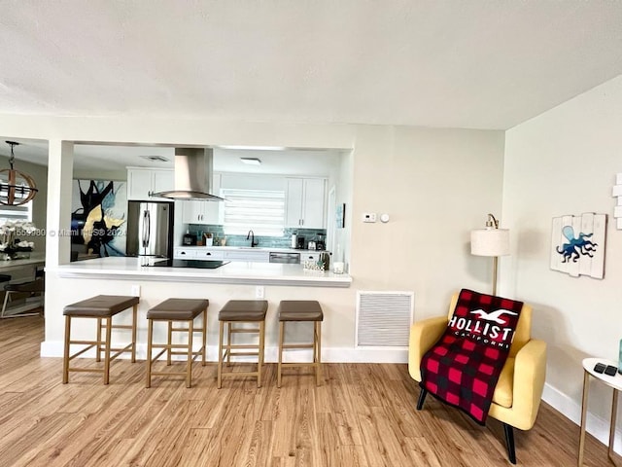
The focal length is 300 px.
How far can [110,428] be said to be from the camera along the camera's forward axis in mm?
1934

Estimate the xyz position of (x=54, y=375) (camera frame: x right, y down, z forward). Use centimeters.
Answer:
(-220, 121, 258)

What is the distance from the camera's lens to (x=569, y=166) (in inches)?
88.0

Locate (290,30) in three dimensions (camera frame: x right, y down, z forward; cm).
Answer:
(-11, -103, 152)

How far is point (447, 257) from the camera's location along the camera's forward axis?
116 inches

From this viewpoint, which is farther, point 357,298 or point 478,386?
point 357,298

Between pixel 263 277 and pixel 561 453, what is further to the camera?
pixel 263 277

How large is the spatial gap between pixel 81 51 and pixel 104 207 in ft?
15.0

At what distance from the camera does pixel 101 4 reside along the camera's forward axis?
1.37 metres

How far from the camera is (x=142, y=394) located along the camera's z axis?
7.62ft

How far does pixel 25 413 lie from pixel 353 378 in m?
2.41

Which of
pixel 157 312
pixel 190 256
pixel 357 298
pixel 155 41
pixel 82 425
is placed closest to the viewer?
pixel 155 41

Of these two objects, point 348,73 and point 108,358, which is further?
point 108,358

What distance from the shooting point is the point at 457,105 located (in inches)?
93.6

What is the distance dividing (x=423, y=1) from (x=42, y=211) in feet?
20.4

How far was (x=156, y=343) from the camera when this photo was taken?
290cm

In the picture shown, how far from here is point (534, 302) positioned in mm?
2533

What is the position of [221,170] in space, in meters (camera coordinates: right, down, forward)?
(-1.61, -1.12, 5.38)

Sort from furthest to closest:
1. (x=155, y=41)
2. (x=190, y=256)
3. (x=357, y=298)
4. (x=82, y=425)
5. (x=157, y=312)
(x=190, y=256)
(x=357, y=298)
(x=157, y=312)
(x=82, y=425)
(x=155, y=41)

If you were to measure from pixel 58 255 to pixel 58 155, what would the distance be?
95cm

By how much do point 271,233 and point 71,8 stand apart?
14.4ft

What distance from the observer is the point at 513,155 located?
281 centimetres

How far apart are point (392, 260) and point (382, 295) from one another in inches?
14.0
